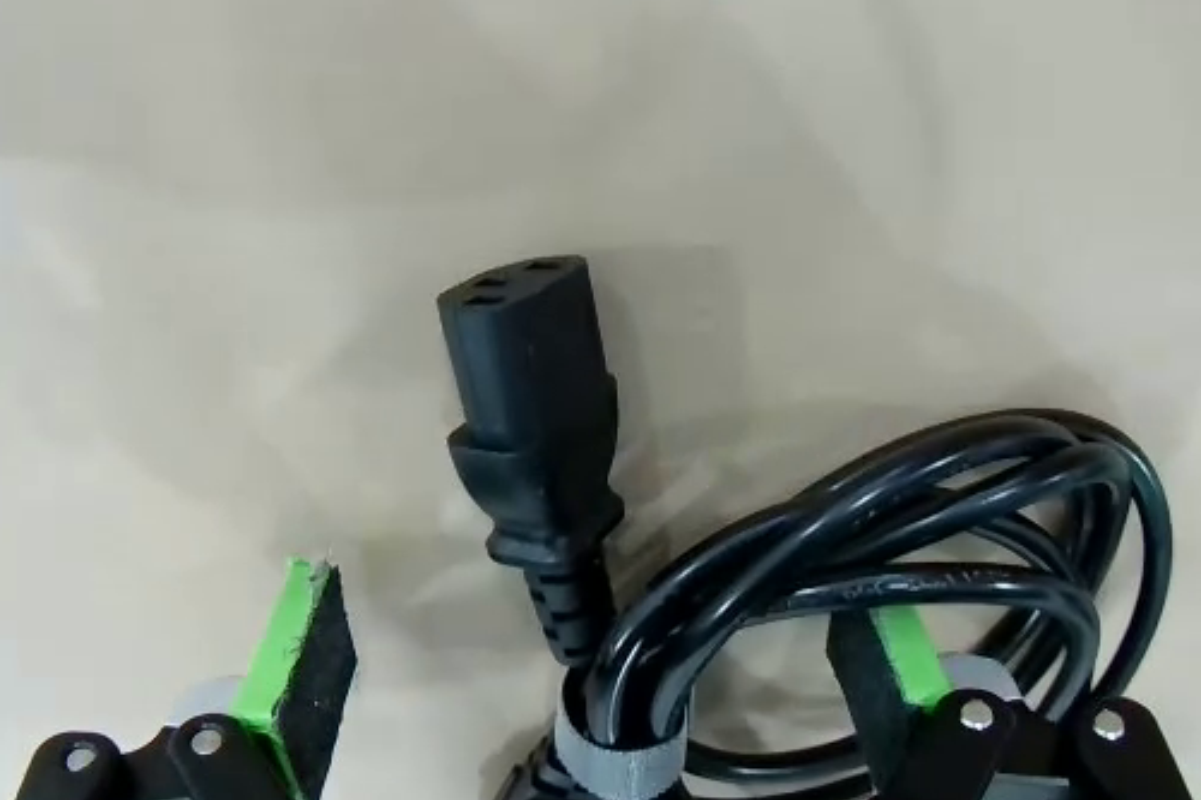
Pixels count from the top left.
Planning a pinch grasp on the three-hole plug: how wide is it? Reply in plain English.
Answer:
The three-hole plug measures 0.9 inches across.
